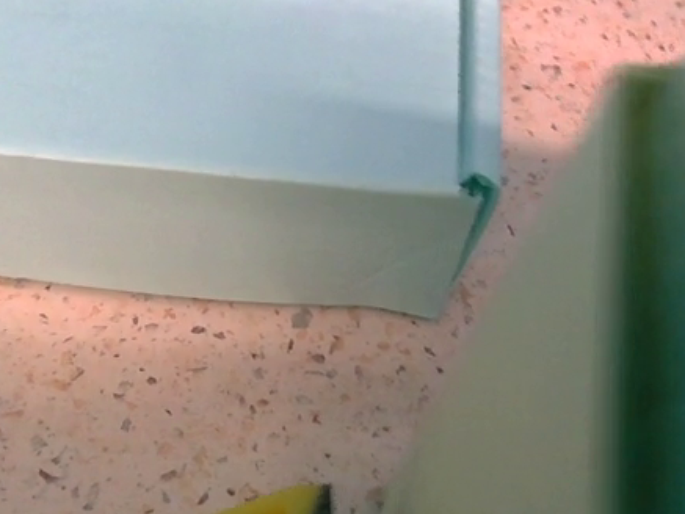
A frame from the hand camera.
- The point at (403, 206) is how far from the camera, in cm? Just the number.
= 10.4
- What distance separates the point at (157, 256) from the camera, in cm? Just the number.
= 12.3
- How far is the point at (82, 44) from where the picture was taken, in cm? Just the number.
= 11.4
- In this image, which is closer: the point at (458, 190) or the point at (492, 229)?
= point at (458, 190)
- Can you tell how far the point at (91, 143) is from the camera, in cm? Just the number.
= 10.4
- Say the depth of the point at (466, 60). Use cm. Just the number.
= 11.6
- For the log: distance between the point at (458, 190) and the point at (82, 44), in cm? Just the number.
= 7.2
